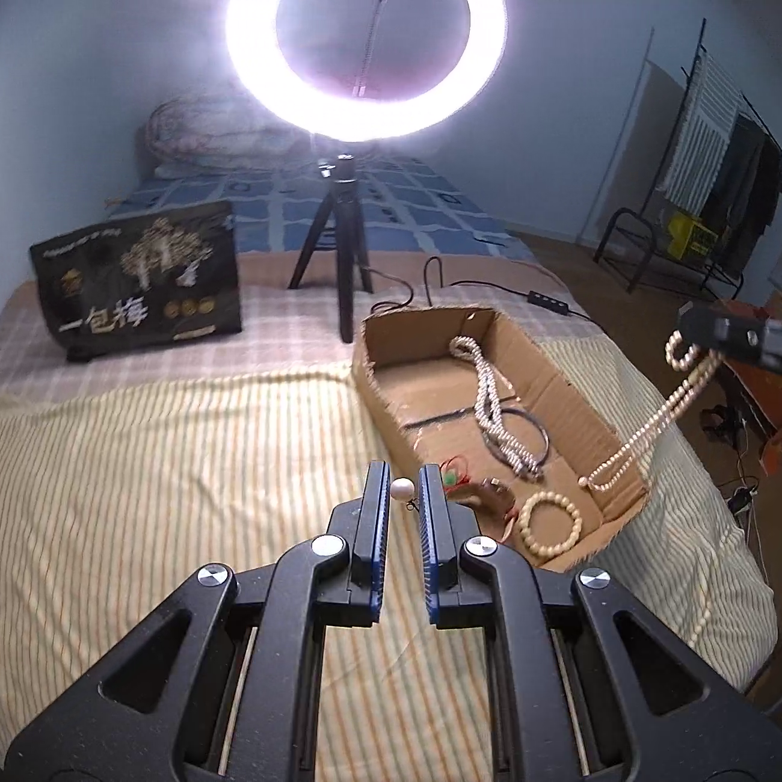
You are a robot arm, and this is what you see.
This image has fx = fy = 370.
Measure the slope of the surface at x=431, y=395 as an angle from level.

2°

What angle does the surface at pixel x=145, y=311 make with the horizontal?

77°

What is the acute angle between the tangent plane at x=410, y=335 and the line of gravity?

10°

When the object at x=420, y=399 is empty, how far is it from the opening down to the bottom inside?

2.2 in

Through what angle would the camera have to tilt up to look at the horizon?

46°

